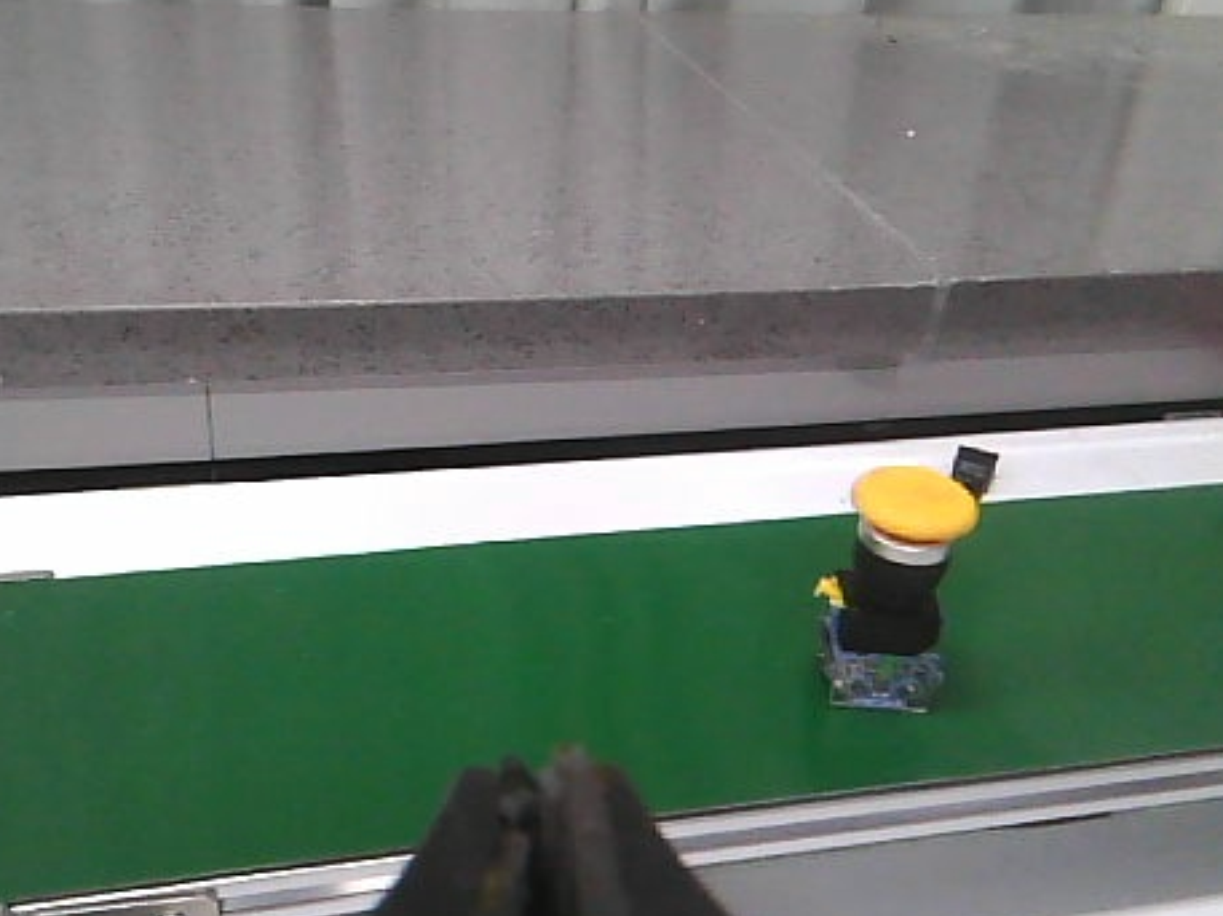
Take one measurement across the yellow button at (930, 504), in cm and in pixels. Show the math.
Actual size ≈ 3.8 cm
Opposite edges: (855, 504), (978, 504)
Size in the image = 978 - 855 = 123 px
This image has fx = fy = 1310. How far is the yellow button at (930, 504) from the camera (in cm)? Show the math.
Depth = focal length * actual size / size in the image = 1310 * 3.8 / 123 = 40.5 cm
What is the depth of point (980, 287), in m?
0.675
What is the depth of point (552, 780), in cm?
11.7
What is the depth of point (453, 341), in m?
0.633
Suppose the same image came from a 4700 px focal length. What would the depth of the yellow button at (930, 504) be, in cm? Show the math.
Depth = focal length * actual size / size in the image = 4700 * 3.8 / 123 = 145.2 cm
